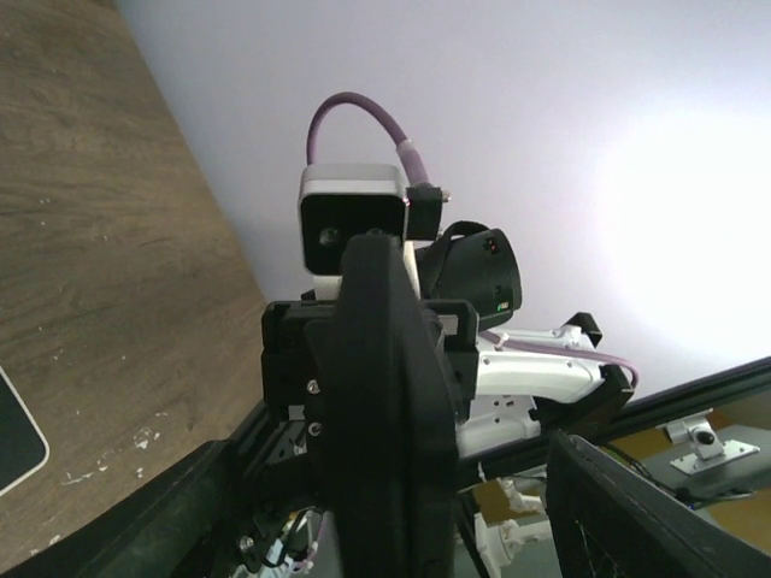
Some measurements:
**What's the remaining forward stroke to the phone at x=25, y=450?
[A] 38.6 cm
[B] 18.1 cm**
[B]

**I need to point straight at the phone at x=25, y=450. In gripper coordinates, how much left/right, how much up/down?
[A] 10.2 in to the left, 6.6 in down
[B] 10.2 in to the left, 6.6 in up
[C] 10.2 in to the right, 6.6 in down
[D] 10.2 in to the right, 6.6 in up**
[A]

